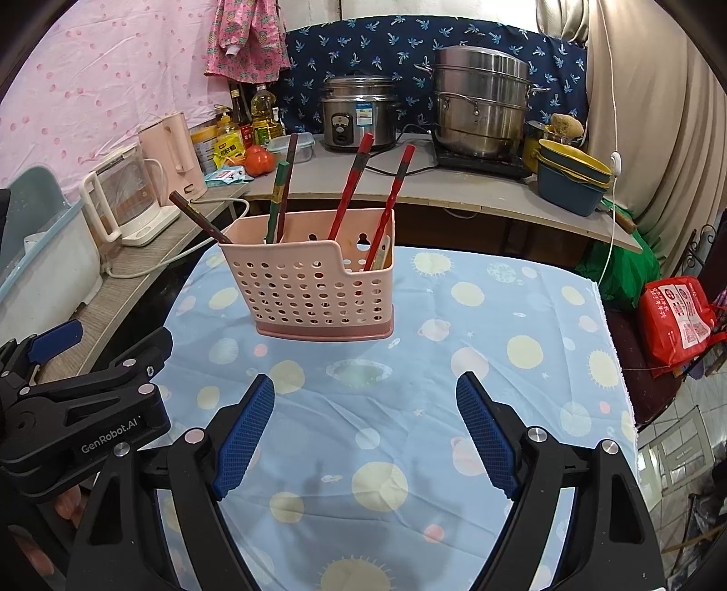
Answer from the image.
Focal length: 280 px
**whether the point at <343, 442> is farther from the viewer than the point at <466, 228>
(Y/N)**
N

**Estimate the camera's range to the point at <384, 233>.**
30.3 cm

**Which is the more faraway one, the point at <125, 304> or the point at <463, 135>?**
the point at <463, 135>

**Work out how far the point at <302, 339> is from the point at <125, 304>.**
31.5 cm

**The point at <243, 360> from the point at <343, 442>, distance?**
16.7 cm

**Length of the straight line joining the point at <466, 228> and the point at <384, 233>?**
48.2 cm

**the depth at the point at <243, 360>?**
33.3 cm

